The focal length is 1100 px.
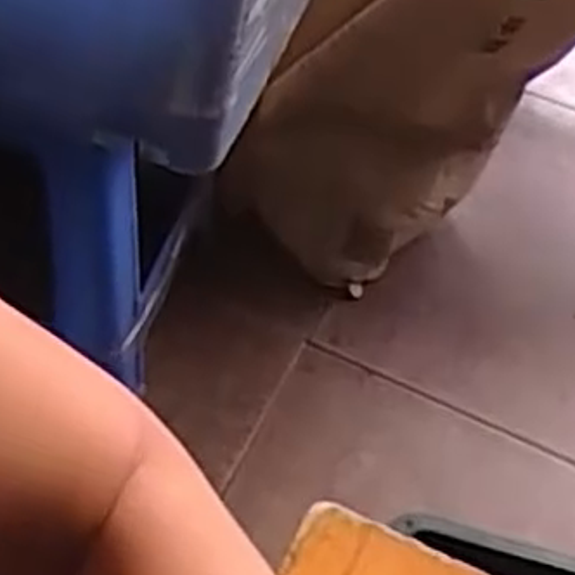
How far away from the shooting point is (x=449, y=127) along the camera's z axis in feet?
4.439

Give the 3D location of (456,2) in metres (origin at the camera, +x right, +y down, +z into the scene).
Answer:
(0.183, -0.307, 1.184)

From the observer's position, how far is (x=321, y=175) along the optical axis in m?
1.416

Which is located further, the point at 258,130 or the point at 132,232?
the point at 258,130

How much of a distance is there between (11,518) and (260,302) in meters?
1.048

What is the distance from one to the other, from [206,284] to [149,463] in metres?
1.012

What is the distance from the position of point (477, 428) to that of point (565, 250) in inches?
17.01

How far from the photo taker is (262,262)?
1.357 metres

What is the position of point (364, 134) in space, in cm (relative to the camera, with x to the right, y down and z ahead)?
(9.6, -19.2, 137.8)

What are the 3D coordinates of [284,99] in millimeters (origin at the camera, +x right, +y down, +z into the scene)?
(-3, -227, 1325)

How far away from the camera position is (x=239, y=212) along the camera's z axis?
1.381 meters

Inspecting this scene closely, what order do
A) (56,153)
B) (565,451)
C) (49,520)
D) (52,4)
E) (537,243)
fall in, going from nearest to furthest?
(49,520) → (52,4) → (56,153) → (565,451) → (537,243)

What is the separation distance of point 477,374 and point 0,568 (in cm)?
110.4

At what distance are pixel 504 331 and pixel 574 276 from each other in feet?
0.787

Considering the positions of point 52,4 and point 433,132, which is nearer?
point 52,4

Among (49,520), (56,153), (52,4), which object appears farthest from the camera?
(56,153)

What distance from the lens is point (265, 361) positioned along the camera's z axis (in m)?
1.368

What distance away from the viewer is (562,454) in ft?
4.364

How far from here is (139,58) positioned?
2.648 ft

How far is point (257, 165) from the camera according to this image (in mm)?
1372

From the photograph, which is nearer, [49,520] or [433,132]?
[49,520]

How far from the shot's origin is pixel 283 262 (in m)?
1.384

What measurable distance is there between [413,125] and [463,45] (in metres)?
0.151
